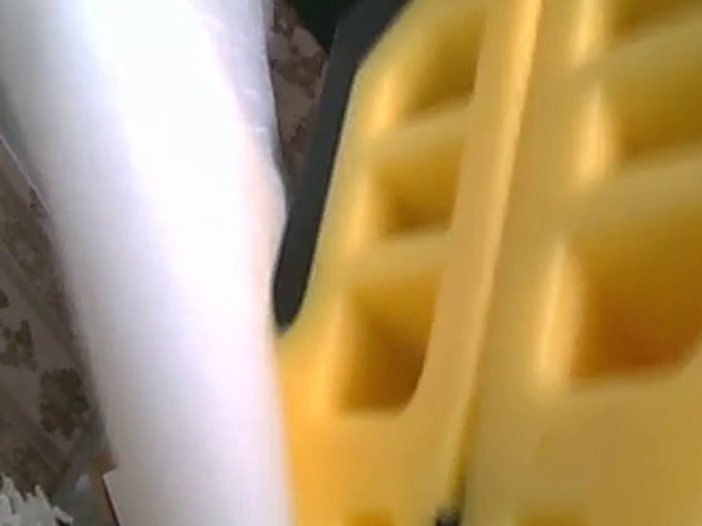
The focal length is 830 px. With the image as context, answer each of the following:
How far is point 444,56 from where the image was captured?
0.221 ft

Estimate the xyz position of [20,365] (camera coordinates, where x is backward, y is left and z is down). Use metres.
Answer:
(-0.765, 0.285, 0.091)

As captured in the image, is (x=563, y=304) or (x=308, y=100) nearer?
(x=563, y=304)

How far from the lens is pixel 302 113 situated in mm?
741

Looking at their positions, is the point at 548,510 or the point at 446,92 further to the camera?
the point at 446,92

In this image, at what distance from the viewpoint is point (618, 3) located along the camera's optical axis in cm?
5.7

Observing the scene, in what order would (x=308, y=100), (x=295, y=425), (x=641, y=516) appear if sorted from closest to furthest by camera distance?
(x=641, y=516), (x=295, y=425), (x=308, y=100)

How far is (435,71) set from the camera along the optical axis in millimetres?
68

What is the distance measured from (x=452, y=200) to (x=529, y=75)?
0.42 inches

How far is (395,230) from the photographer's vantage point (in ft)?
0.216

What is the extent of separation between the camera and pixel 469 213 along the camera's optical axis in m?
0.055

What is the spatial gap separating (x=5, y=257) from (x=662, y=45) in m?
0.786

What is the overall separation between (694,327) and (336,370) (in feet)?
0.082

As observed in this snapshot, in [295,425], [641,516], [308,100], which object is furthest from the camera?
[308,100]

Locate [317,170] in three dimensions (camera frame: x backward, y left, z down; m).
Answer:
(-0.071, 0.003, -0.008)

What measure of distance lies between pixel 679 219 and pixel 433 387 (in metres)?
0.018

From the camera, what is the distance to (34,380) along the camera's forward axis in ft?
2.555

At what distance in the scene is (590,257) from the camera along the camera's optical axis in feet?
0.152

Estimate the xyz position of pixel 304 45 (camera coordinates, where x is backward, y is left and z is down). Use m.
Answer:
(-0.701, 0.036, -0.179)

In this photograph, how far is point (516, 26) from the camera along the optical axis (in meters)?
0.059

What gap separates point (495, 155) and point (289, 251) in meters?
0.021

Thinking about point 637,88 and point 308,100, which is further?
point 308,100

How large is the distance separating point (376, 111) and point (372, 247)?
1.3cm
